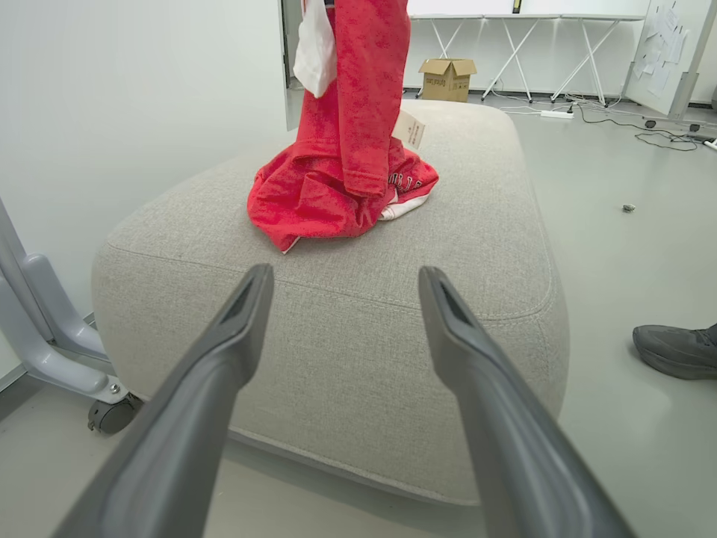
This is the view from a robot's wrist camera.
What distance is the point at (467, 480) from the camera at? A rough figure will do. -> 360 millimetres
Give me the depth of the point at (659, 158). A rough figure will do. -> 1772 millimetres
What's the distance between the point at (683, 514) and the point at (659, 158)? A rough figure will do. -> 1837 millimetres
Is it the case that the point at (706, 408) is closer to the camera than the point at (391, 385)? Reply YES or NO. -> NO
Measure the straight-line distance from the point at (391, 385) to the point at (358, 23). A rough figure will do. -> 297 millimetres
